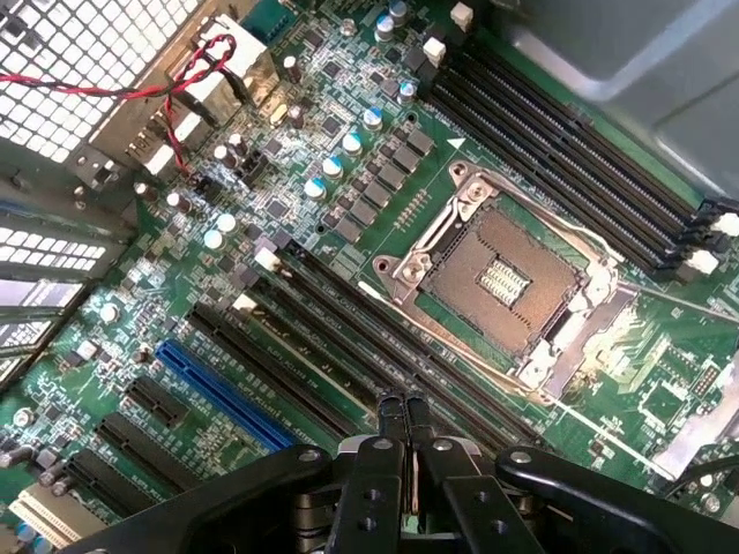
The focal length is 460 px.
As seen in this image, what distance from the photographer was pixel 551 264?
0.674ft

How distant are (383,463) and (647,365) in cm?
16.2

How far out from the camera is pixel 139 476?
0.653 feet

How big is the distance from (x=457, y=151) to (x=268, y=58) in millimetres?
92

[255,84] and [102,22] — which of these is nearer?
[102,22]

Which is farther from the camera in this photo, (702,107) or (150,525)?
(702,107)

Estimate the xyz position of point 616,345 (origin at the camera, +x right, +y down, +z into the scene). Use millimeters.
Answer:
(113, 29, 205)

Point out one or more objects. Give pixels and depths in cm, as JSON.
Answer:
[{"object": "open processor socket", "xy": [501, 278], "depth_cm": 20.6}]

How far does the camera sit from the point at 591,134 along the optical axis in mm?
206

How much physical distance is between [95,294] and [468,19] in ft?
0.673

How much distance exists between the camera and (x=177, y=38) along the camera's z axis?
0.173 m

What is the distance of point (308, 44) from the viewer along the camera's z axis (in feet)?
0.692

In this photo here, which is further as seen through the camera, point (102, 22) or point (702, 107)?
point (702, 107)

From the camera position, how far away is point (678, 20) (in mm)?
152

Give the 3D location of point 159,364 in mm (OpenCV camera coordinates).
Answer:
(-93, 37, 202)

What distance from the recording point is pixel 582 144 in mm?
209

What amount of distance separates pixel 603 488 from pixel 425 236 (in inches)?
5.17

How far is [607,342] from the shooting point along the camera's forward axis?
205 millimetres
